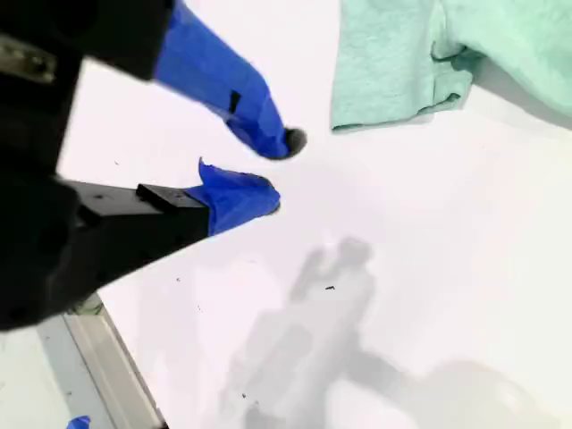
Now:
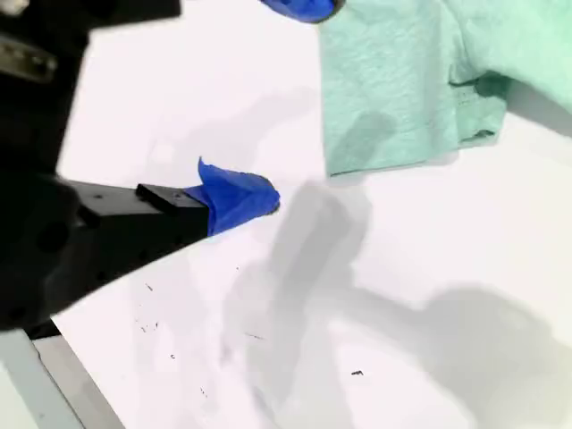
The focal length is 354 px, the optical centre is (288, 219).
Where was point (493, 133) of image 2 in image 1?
[459, 97]
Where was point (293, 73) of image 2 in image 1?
[317, 49]
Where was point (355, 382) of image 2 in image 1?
[323, 298]
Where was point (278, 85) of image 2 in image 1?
[304, 58]
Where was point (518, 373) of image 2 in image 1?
[453, 283]
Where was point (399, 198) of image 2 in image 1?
[383, 148]
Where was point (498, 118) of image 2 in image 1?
[464, 85]
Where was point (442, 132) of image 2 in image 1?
[422, 93]
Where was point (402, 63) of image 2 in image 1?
[401, 42]
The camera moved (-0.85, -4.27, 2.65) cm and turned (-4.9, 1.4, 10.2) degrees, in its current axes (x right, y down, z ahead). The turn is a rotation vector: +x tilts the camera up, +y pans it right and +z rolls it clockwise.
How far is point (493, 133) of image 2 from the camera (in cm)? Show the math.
Same point in image 1: (459, 97)
Lens distortion: small
Without the rotation = (459, 97) rotated by (4.9, -1.4, -10.2) degrees = (427, 35)
Shift in y = 35 − 133 = -98 px
Pixels from centre = 35 − 219 = -184 px
Depth = (focal length × move down − pixels from centre × move ahead) / shift = (354 × (-4.27) − (-184) × 2.65) / (-98) = (-1511.58 − (-487.6)) / (-98) = -1023.98 / (-98) = 10.4 cm
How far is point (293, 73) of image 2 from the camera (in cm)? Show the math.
Same point in image 1: (317, 49)
Lens distortion: small
Without the rotation = (317, 49) rotated by (4.9, -1.4, -10.2) degrees = (275, 8)
Shift in y = 8 − 73 = -65 px
Pixels from centre = 8 − 219 = -211 px
Depth = (focal length × move down − pixels from centre × move ahead) / shift = (354 × (-4.27) − (-211) × 2.65) / (-65) = (-1511.58 − (-559.15)) / (-65) = -952.43 / (-65) = 14.7 cm
